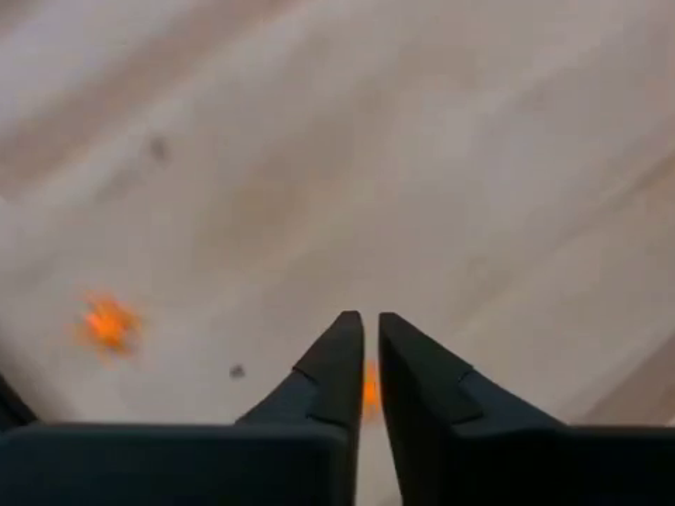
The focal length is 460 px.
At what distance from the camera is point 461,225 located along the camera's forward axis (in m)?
0.203

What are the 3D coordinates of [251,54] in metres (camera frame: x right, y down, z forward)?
(-0.035, -0.081, 0.186)

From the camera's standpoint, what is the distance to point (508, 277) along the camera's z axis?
208 millimetres

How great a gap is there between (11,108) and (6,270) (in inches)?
2.56

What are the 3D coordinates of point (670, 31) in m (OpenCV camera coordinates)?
(0.148, -0.099, 0.203)

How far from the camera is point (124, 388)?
194 mm

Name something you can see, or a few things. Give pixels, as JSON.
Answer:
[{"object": "tiny orange trinket", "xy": [371, 390]}]

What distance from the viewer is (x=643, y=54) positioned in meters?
0.203

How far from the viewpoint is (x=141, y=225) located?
0.617ft

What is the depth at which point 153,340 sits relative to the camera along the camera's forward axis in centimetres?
19.4

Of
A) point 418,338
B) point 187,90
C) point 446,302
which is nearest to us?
point 418,338

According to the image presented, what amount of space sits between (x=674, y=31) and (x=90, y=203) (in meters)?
0.264

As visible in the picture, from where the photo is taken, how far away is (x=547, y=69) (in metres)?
0.199

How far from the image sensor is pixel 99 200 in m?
0.185

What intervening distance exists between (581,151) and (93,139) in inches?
8.24

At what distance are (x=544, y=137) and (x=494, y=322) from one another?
8.6cm

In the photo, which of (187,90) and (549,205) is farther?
(549,205)
